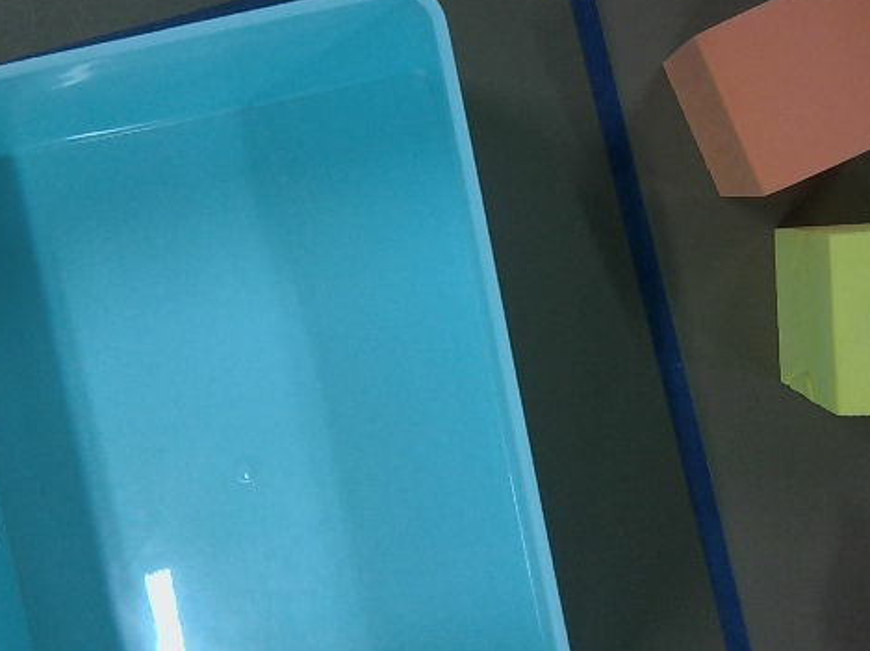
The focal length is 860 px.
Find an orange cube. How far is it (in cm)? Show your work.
Position in the image: (800, 82)
Edges: (760, 5), (832, 166)
Span in the image = sqrt((832 - 760)^2 + (166 - 5)^2) = 176 px
True span ≈ 6.0 cm
Depth = focal length * true span / span in the image = 860 * 6.0 / 176 = 29.3 cm
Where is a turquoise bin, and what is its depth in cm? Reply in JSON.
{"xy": [190, 414], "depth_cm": 36.2}
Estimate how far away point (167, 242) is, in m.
0.359
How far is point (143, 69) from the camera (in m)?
0.278
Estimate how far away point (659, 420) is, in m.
0.357
